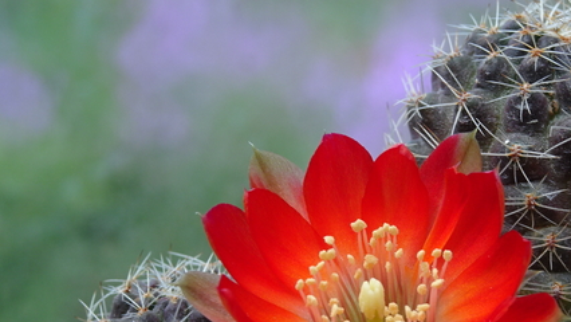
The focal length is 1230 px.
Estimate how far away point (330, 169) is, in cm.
11.8
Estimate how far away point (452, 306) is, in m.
0.117
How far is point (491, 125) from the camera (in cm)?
12.6
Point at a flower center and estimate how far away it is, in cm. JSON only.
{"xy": [374, 302], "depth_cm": 11.6}
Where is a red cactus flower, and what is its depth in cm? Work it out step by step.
Position in the image: (371, 290)
Edge pixels: (189, 274), (556, 306)
Span in the image = sqrt((556 - 189)**2 + (306 - 274)**2) = 368 px
Physical span ~ 3.4 cm
Depth = focal length * physical span / span in the image = 1230 * 3.4 / 368 = 11.4 cm
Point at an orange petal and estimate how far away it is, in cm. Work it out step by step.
Position in the image: (337, 188)
Edge pixels: (338, 246), (339, 134)
Span in the image = sqrt((339 - 338)**2 + (246 - 134)**2) = 112 px
Physical span ~ 1.1 cm
Depth = focal length * physical span / span in the image = 1230 * 1.1 / 112 = 12.1 cm
